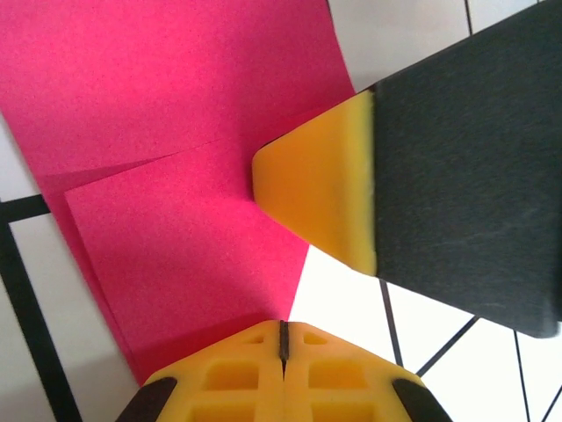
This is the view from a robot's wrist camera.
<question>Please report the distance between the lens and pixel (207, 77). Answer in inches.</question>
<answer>I'd say 3.5 inches.</answer>
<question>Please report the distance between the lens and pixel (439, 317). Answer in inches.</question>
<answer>I'd say 5.9 inches.</answer>
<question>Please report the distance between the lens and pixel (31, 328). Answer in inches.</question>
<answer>I'd say 2.6 inches.</answer>
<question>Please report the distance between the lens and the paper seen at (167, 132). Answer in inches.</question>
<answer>I'd say 3.3 inches.</answer>
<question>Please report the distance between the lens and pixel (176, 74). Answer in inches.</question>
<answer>I'd say 3.3 inches.</answer>
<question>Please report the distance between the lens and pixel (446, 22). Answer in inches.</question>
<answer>I'd say 6.2 inches.</answer>
